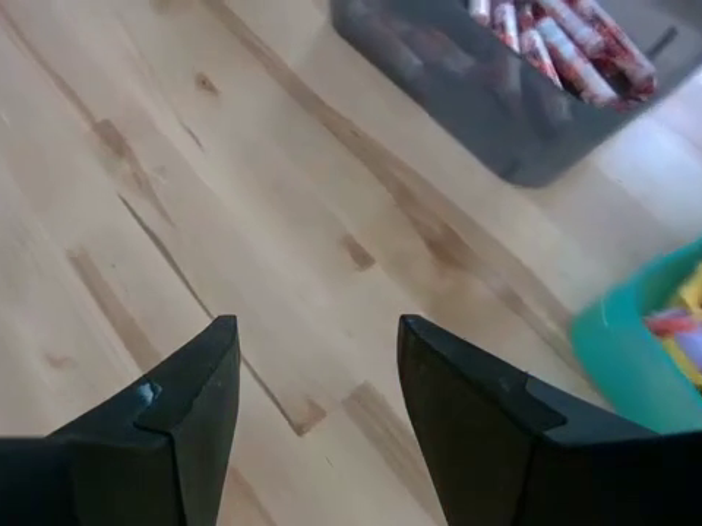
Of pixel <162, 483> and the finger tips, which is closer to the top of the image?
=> the finger tips
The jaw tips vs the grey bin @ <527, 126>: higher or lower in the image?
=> lower
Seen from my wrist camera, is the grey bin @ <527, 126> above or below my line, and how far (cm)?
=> 3.6cm up
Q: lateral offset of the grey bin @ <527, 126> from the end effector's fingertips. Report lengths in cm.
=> 10.9cm right
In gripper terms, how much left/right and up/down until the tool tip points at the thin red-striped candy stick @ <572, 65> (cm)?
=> 15.3cm right and 6.6cm up
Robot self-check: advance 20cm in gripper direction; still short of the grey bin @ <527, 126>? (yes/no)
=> no
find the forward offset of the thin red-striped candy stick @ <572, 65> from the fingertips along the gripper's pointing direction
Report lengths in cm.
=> approximately 19.6cm
